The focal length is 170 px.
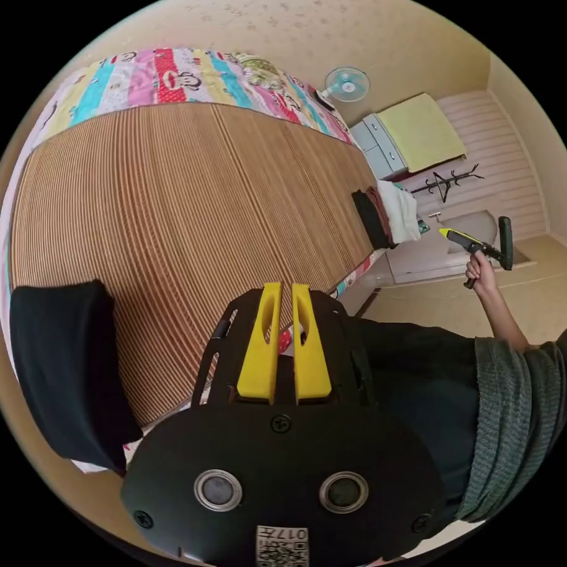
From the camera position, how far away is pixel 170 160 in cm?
27.3

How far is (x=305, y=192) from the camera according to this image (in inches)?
20.61

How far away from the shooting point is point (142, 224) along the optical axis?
0.787 ft

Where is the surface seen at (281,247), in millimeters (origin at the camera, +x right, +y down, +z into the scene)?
(-4, -91, 432)

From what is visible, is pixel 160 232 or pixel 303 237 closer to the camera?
pixel 160 232

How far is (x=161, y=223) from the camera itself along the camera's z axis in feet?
0.861

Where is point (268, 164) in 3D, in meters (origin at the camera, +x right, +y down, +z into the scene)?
(-0.045, -0.347, 0.443)

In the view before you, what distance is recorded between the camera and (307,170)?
0.553 m

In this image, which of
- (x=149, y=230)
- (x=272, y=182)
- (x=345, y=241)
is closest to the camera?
(x=149, y=230)

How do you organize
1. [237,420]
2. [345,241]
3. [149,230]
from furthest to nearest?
[345,241] > [149,230] > [237,420]

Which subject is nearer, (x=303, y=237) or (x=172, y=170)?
(x=172, y=170)

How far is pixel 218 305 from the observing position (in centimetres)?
31.7

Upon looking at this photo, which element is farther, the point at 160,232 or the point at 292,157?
the point at 292,157

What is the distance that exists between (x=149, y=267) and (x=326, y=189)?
0.624 meters

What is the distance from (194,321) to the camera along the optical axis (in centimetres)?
28.4

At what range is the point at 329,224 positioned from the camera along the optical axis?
567mm

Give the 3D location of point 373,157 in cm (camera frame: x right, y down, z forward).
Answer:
(99.6, -143.7, 150.9)

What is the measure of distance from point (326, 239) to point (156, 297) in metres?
0.491

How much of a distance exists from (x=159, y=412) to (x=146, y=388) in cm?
4.9

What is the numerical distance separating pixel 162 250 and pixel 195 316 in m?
0.131

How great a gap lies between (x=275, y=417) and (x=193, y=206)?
37.0cm

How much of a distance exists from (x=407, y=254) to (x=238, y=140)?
8.536 feet

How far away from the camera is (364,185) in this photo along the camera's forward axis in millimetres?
853
